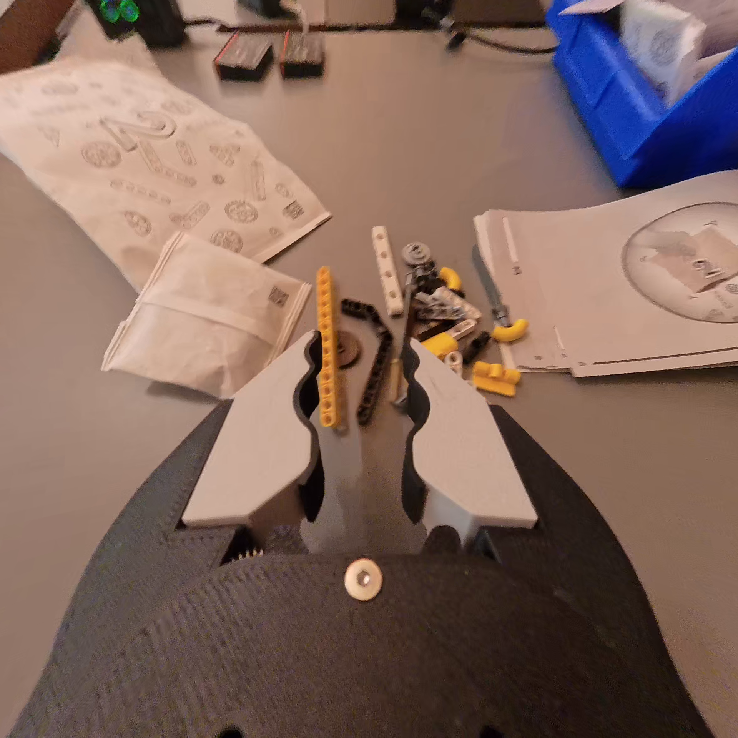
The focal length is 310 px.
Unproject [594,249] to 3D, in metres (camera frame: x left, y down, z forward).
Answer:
(-0.154, -0.082, 0.211)

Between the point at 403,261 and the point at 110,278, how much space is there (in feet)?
0.650

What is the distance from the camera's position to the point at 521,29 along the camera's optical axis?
34.0 cm

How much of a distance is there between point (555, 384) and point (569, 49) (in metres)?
0.297

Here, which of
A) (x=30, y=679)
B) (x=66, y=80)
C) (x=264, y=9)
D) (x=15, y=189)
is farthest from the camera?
(x=264, y=9)

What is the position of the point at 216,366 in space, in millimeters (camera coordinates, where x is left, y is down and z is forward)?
(81, -1, 164)

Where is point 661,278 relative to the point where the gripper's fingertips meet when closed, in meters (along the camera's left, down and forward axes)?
(-0.181, -0.041, 0.039)

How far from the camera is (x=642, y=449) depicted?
0.167m

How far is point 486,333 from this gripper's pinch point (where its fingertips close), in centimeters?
7.9

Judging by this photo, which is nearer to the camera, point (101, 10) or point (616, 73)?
point (616, 73)

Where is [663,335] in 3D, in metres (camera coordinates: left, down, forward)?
(-0.171, -0.019, 0.180)

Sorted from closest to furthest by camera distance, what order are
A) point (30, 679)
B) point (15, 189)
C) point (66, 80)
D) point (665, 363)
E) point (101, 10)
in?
1. point (30, 679)
2. point (665, 363)
3. point (66, 80)
4. point (15, 189)
5. point (101, 10)

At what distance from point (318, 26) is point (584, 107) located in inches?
11.63

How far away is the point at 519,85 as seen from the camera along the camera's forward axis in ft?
0.975

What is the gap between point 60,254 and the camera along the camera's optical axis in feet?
0.707

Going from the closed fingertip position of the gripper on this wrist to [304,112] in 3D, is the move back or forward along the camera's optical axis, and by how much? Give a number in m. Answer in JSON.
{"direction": "forward", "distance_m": 0.127}

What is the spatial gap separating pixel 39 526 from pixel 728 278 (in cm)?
39.7

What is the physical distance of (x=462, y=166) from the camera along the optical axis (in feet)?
0.831

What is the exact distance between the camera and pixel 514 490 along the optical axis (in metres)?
0.068

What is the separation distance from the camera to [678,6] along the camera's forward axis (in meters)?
0.227

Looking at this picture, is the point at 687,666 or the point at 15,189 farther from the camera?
the point at 15,189

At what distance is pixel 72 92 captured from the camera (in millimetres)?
202

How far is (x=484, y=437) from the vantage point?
82 mm

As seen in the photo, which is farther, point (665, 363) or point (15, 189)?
point (15, 189)

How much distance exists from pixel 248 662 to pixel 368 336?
16.3 cm

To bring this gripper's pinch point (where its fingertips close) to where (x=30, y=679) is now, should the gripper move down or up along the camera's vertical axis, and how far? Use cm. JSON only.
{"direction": "down", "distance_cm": 14.3}

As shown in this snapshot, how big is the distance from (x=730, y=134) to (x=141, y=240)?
0.379 m
